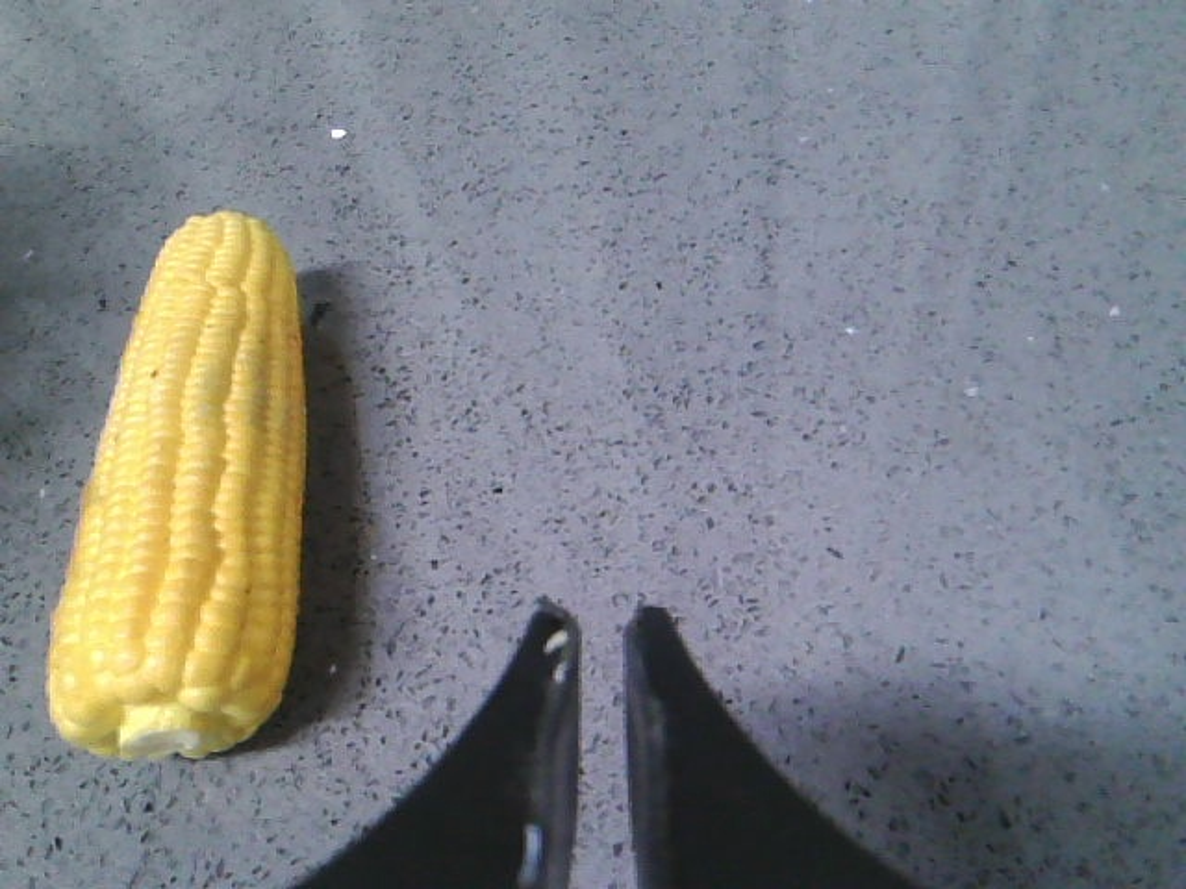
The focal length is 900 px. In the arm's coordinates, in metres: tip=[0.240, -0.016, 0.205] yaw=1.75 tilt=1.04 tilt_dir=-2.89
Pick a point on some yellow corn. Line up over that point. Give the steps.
Yellow corn: at (175, 619)
Spot straight below the gripper: (668, 853)
Gap right in the picture ≈ -0.093 m
Gap up in the picture ≈ 0.038 m
Picture right, in the arm's axes = (cos(yaw), sin(yaw)) = (cos(1.75), sin(1.75)) = (-0.178, 0.984)
Picture up, in the arm's axes = (-sin(yaw), cos(yaw)) = (-0.984, -0.178)
Move = gap right × picture right + gap up × picture up = -0.093 × (-0.178, 0.984) + 0.038 × (-0.984, -0.178) = (-0.021, -0.098) m
Target = tip + move = (0.240, -0.016) + (-0.021, -0.098) = (0.219, -0.114) m
Length of the move = √((-0.021)² + (-0.098)²) = 0.100 m
Lined up before moving (within 0.02 m)? 0.100 ≥ 0.02, so no
